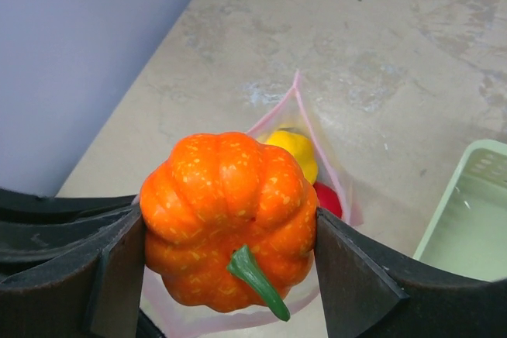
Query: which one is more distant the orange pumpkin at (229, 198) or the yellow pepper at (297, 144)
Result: the yellow pepper
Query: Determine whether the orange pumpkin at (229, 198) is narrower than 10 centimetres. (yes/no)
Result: yes
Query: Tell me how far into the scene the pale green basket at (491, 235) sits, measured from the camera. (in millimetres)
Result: 365 millimetres
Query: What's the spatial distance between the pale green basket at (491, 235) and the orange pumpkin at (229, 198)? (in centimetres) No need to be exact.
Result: 38 centimetres
